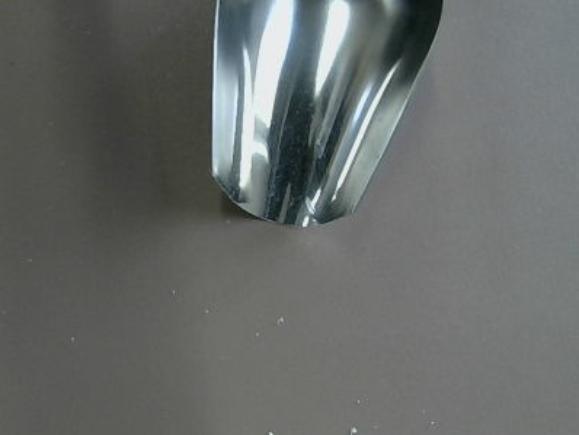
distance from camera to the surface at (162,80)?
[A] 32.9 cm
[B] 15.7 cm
A
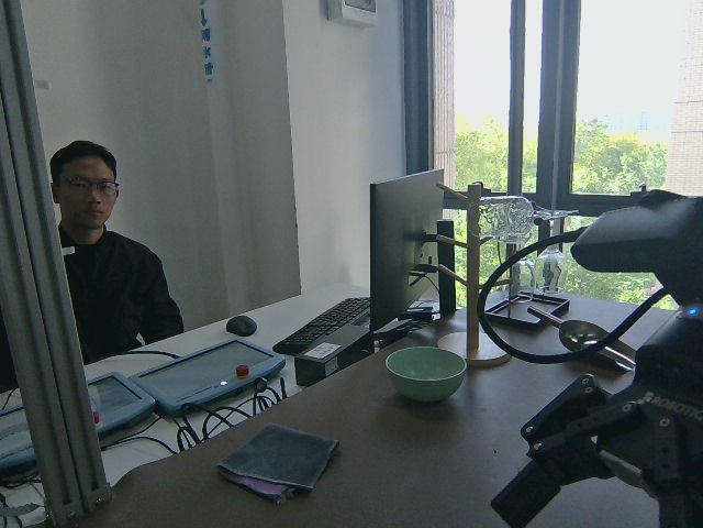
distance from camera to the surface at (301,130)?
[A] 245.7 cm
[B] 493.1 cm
A
